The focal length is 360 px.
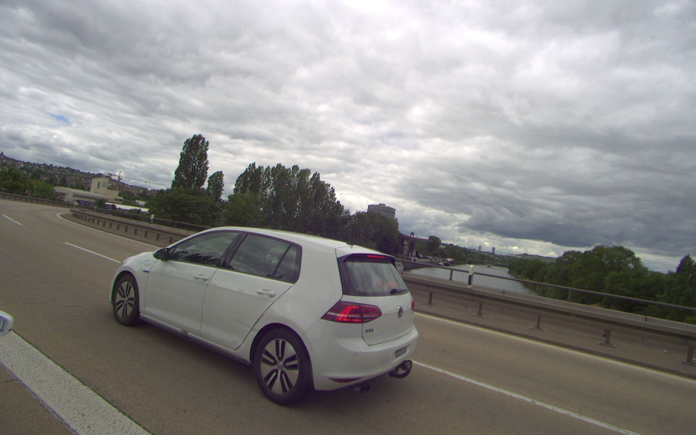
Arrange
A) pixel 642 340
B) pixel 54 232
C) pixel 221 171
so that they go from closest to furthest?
pixel 642 340, pixel 54 232, pixel 221 171

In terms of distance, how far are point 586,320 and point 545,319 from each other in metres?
1.57

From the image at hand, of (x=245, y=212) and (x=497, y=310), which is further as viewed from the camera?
(x=245, y=212)

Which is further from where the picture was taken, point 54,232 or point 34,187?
point 34,187

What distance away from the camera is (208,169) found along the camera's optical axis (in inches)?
2633

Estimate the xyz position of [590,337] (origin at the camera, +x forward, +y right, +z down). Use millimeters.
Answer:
(8214, 5528, 2434)

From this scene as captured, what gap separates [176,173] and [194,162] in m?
3.86

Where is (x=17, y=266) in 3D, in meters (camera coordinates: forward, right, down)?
(6.83, -6.33, 0.72)

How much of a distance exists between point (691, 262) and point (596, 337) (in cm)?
8861

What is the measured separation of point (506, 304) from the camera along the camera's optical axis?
27.9ft

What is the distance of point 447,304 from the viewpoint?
10.2 metres

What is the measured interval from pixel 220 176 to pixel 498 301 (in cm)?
7544

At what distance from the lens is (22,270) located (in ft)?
21.4

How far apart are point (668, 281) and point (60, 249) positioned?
99.1m

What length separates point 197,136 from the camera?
6431 centimetres

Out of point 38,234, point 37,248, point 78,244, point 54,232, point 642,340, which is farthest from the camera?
point 54,232

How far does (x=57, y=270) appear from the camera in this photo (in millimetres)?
7087

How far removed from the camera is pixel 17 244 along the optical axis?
9.56 metres

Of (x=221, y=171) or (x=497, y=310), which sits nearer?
(x=497, y=310)

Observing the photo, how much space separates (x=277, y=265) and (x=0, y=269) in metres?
6.28

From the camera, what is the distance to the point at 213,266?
384 cm

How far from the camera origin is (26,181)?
5641cm

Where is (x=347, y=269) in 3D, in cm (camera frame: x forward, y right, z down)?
(314, -2, 36)
